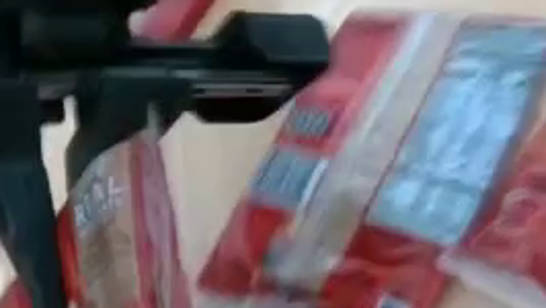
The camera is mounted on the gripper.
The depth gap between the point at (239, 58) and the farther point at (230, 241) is 0.084 m.
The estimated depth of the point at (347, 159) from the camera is 0.295 m.
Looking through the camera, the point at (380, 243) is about 0.265 m away.
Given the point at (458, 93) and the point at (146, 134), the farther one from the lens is the point at (458, 93).
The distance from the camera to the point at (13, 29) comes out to 0.179 m.
